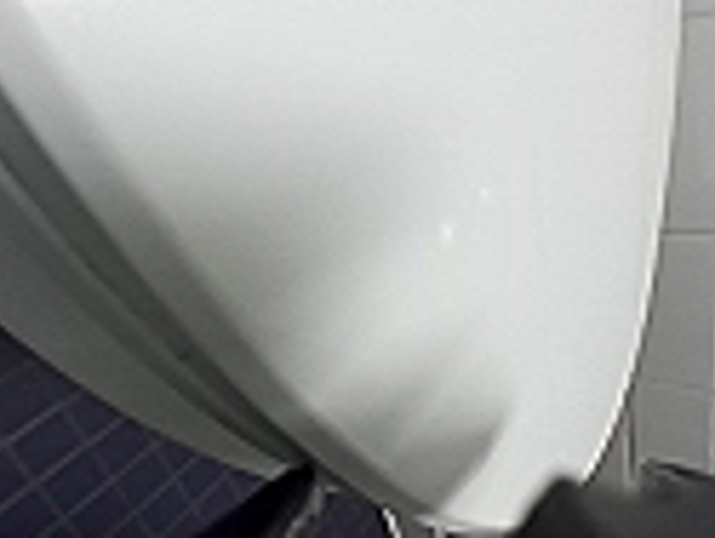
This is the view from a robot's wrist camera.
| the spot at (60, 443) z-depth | 50.9 centimeters |
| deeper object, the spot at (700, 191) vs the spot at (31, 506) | the spot at (31, 506) |
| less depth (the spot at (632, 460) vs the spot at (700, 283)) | the spot at (700, 283) |
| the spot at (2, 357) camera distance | 47.5 centimeters |
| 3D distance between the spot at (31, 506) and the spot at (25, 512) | 0.6 centimeters |
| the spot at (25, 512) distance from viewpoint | 48.8 centimeters |
